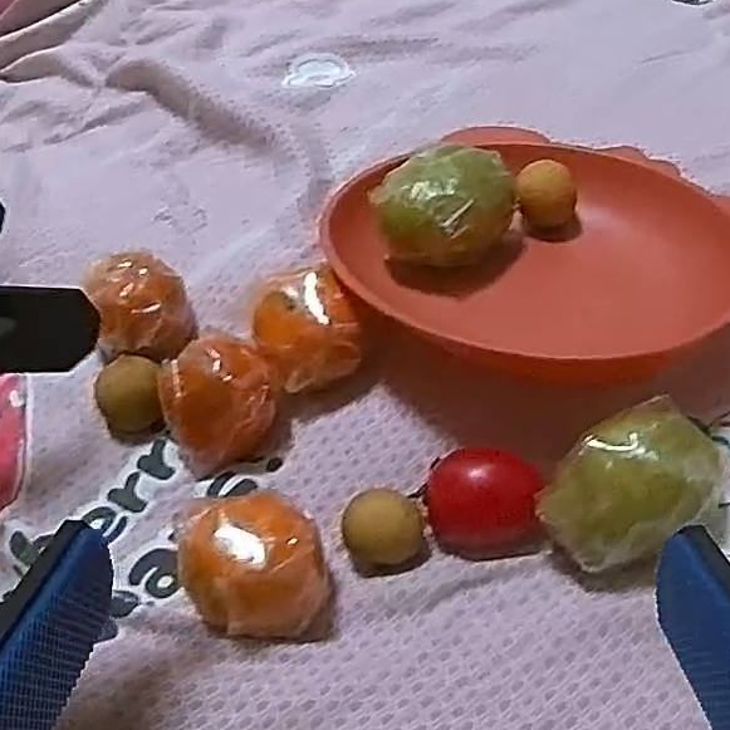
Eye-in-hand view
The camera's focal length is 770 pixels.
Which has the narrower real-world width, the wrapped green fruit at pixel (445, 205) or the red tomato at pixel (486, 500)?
the red tomato
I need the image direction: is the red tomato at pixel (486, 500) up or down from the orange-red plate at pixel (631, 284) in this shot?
down
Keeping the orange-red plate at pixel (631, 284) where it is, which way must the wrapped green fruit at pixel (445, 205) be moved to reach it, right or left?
right
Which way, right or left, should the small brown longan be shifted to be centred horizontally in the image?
left
